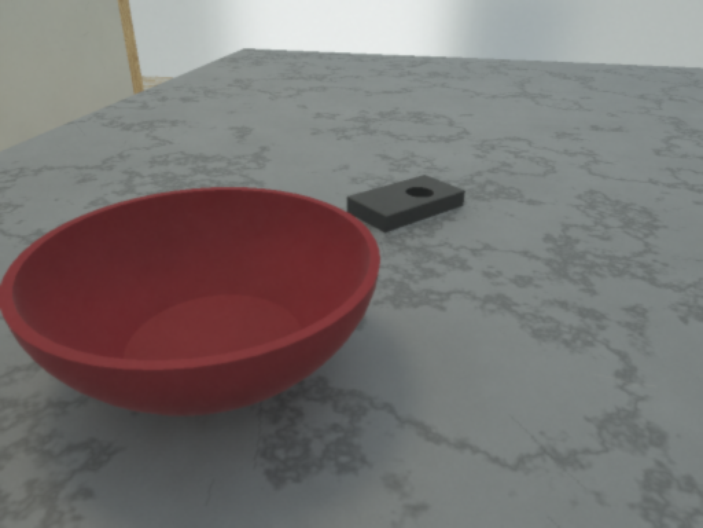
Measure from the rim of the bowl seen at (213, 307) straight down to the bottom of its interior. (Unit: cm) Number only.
3.6
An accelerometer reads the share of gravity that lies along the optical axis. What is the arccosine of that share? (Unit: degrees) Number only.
60
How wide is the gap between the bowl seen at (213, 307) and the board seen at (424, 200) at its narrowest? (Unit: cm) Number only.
6.7
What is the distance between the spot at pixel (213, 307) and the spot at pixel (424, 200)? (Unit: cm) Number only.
13.6
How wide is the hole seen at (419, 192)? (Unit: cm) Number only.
1.6
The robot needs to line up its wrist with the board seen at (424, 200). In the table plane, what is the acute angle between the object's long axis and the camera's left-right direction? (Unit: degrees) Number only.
39
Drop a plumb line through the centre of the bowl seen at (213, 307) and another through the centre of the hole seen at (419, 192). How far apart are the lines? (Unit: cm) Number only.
15.7
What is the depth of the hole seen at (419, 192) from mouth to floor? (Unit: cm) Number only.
0.6
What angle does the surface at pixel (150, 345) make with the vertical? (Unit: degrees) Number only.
90
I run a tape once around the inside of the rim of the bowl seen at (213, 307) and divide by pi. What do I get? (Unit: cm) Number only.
10.5
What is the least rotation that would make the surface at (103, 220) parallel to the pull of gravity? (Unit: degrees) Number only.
7
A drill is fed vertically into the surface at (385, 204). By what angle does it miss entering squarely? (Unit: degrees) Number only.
0
